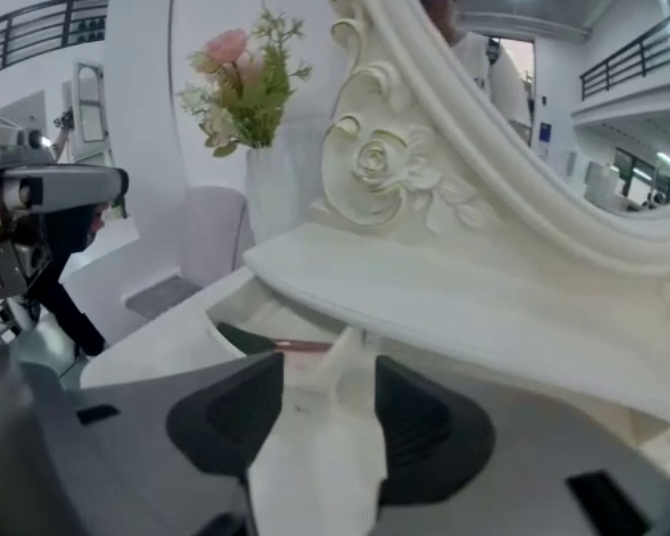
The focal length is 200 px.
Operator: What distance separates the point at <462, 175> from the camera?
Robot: Around 16.5 centimeters.
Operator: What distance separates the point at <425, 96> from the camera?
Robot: Around 13.7 centimeters.
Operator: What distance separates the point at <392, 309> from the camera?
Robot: Around 15.6 centimeters.
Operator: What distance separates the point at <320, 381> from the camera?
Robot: Around 12.4 centimeters.
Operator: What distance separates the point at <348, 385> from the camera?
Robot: Around 18.8 centimeters.
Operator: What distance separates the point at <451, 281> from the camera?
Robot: Around 18.7 centimeters.
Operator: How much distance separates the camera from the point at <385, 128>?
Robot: Close to 17.9 centimeters.
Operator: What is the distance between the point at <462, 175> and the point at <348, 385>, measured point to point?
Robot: 23.6 centimeters or so.
